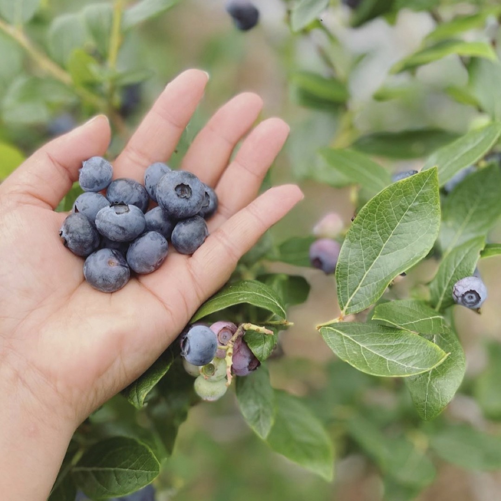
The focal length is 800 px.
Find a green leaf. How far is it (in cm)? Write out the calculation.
Location: (387, 240)
Edges: (339, 306), (436, 170)
Size in the image = sqrt((436 - 339)^2 + (306 - 170)^2) = 167 px
Real size ≈ 5.7 cm
Depth = focal length * real size / size in the image = 800 * 5.7 / 167 = 27.3 cm
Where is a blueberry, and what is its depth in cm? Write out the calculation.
Location: (120, 222)
Edges: (95, 221), (145, 223)
Size in the image = sqrt((145 - 95)^2 + (223 - 221)^2) = 50 px
Real size ≈ 1.8 cm
Depth = focal length * real size / size in the image = 800 * 1.8 / 50 = 28.8 cm
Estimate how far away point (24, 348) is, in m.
0.294
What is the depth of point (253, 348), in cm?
27.7
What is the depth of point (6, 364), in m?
0.292
